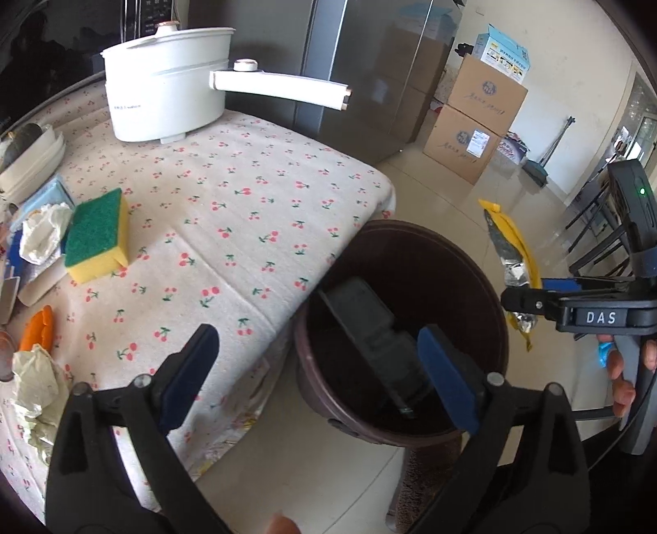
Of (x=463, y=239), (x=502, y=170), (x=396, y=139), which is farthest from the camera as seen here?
(x=502, y=170)

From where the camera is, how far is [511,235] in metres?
0.168

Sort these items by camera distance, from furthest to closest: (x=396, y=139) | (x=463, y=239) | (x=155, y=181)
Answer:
(x=396, y=139) > (x=463, y=239) > (x=155, y=181)

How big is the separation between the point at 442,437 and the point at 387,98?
76.4cm

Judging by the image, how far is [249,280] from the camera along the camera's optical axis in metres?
0.189

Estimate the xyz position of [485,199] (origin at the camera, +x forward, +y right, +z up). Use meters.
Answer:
(1.014, 0.821, 0.288)

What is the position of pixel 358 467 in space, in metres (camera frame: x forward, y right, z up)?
(0.348, 0.077, -0.390)

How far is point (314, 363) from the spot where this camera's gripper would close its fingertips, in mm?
76

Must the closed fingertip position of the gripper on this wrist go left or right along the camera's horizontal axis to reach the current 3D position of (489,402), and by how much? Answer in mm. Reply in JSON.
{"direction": "right", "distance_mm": 55}

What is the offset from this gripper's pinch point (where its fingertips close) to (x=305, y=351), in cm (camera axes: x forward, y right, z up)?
(6.2, -1.0, -4.0)

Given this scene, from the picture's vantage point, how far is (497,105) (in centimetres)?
76.8

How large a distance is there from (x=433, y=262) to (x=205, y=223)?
292mm

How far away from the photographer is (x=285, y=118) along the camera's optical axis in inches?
19.87

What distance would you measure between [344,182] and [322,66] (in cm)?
27.6

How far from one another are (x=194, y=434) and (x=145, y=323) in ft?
0.288

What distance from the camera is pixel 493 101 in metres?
0.767

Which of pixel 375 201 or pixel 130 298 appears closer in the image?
pixel 130 298

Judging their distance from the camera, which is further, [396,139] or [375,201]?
[396,139]

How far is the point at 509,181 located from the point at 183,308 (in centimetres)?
188.8

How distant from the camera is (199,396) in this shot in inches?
5.05

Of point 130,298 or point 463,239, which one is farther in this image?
point 463,239

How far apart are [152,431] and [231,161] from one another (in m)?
0.310

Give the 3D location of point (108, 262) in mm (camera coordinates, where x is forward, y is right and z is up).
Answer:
(158, -175, -4)

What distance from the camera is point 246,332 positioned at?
16.2 centimetres

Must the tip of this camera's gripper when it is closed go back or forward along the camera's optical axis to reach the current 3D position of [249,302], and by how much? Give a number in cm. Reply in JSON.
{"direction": "forward", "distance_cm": 4.6}

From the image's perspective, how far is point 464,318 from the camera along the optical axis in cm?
31.0

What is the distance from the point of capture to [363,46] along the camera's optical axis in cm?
37.1
